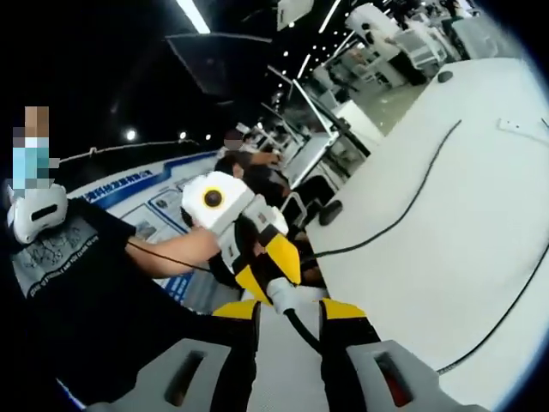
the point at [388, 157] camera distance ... 50 centimetres
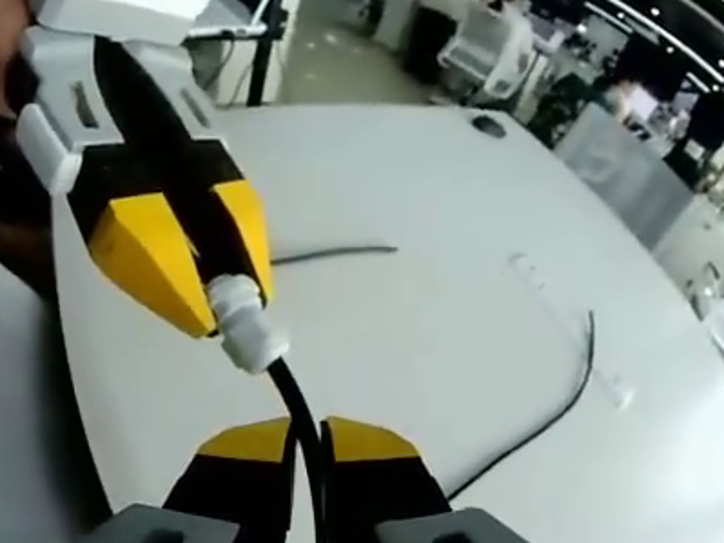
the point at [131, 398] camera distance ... 26 centimetres
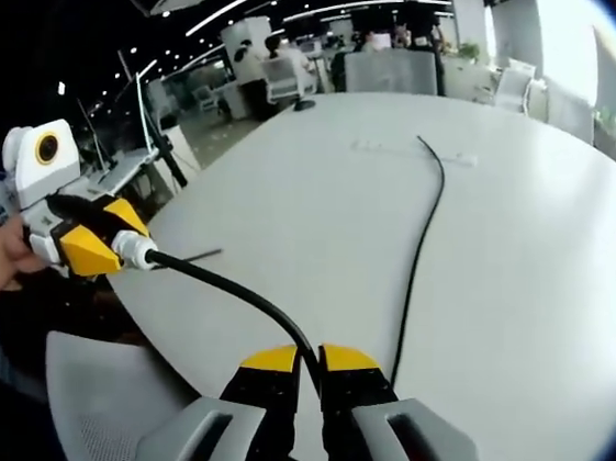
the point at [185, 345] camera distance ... 27 centimetres
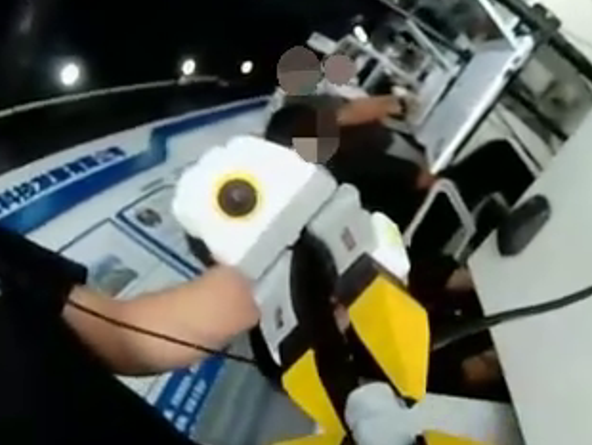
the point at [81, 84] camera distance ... 230 centimetres
